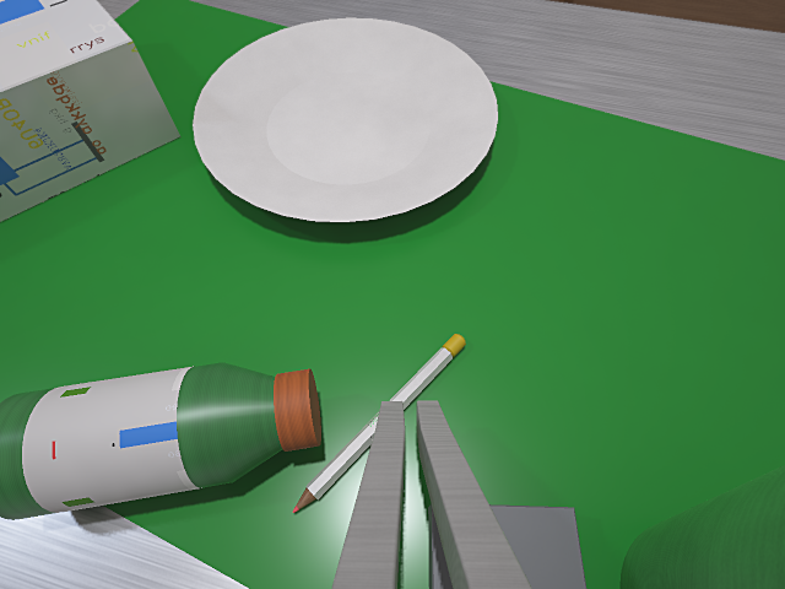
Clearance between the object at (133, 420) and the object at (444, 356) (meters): 0.010
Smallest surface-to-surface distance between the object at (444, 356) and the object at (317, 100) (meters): 0.068
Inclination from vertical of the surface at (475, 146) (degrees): 69
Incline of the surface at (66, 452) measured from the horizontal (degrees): 22
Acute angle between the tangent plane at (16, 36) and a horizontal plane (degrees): 0
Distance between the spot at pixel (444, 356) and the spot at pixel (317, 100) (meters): 0.196
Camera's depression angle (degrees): 60
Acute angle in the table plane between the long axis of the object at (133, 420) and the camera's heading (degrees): 81
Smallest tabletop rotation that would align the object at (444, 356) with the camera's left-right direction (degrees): 46
